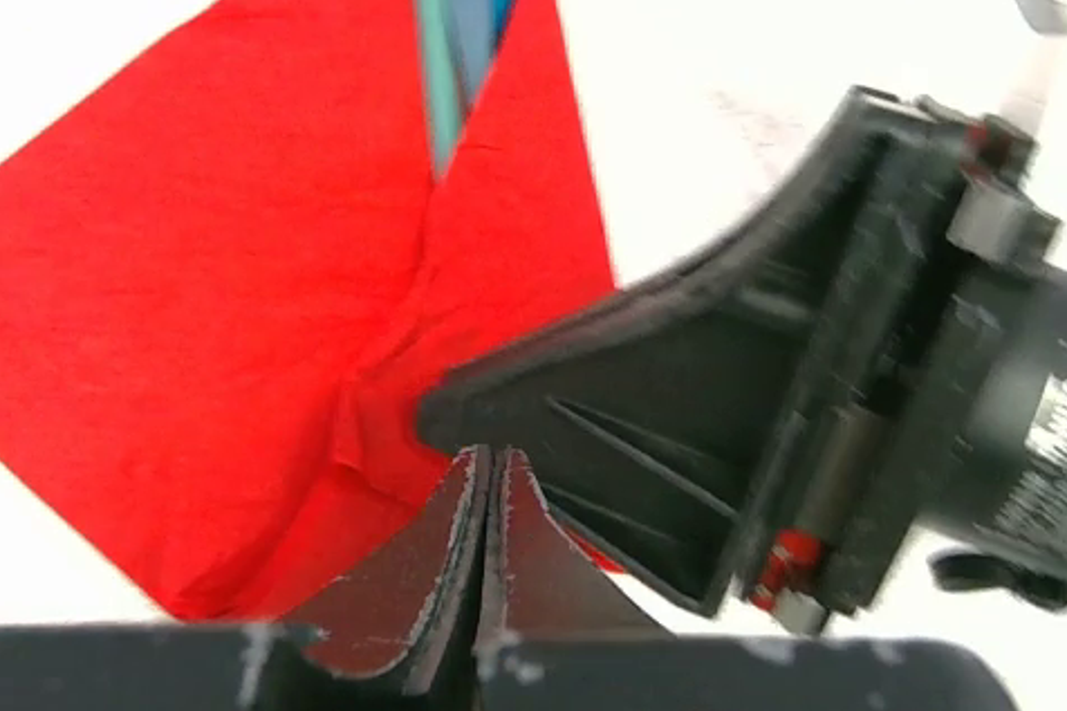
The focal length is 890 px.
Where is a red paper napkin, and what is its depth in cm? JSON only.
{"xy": [202, 270], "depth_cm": 21.0}
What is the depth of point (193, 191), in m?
0.210
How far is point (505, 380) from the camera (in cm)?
19.0
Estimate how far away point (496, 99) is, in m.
0.240
